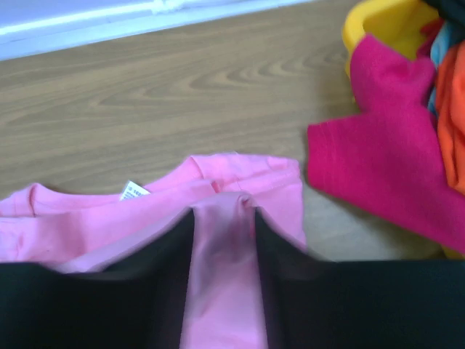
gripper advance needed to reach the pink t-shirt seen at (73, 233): 3.5 cm
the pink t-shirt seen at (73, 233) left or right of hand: left
